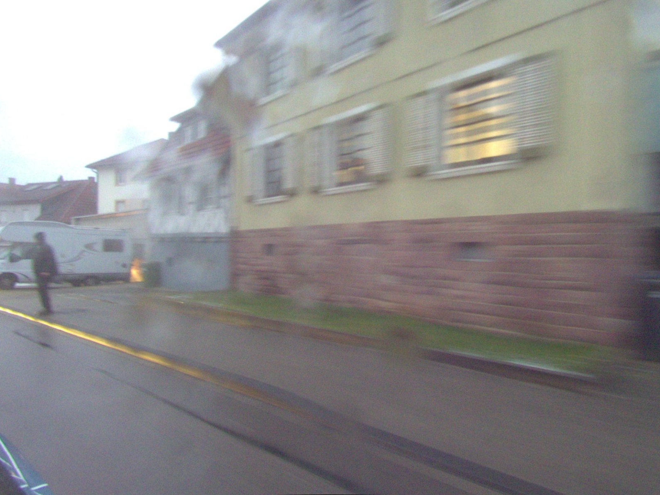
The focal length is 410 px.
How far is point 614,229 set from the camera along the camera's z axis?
5.41 meters

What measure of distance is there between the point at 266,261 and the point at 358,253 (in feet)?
11.6

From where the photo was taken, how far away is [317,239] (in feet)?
32.1

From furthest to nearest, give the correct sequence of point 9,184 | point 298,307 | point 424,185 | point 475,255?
point 9,184, point 298,307, point 424,185, point 475,255

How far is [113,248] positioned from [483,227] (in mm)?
19162

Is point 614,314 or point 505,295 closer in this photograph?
point 614,314

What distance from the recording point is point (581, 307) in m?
5.67

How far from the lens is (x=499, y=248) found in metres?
6.57

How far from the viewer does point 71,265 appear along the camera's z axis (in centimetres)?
1901

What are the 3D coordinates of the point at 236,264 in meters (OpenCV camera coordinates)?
(-2.85, 0.49, 12.63)

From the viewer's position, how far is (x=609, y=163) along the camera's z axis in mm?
5431

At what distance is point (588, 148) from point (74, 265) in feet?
67.7

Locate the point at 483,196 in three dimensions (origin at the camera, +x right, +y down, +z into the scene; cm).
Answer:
(254, -82, 680)

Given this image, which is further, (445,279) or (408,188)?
(408,188)

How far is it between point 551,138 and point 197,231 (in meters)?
11.9

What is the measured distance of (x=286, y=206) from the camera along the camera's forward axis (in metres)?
10.8

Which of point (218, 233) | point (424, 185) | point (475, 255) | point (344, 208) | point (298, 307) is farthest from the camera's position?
point (218, 233)

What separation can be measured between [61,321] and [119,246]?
41.3ft

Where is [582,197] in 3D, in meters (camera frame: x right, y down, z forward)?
(3.52, -0.68, 5.73)

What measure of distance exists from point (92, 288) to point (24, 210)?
31.0 meters

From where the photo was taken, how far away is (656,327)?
5.61 metres

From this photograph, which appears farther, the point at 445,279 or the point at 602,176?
the point at 445,279

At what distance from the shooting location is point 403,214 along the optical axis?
7.98m
